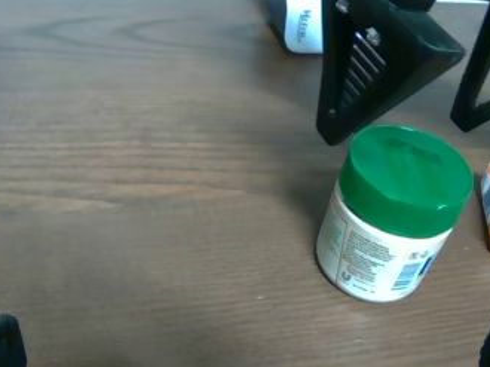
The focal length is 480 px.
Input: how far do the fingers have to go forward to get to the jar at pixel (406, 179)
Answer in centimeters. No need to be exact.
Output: Estimated 14cm.
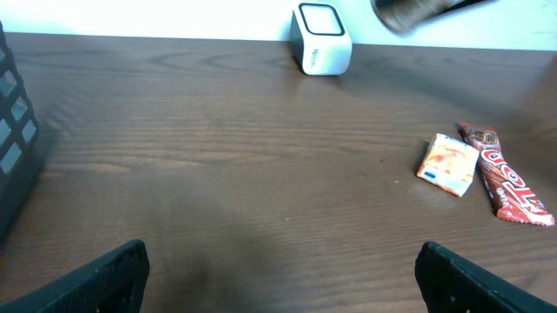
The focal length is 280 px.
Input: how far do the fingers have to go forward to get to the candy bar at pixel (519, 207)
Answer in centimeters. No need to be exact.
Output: Estimated 18cm.
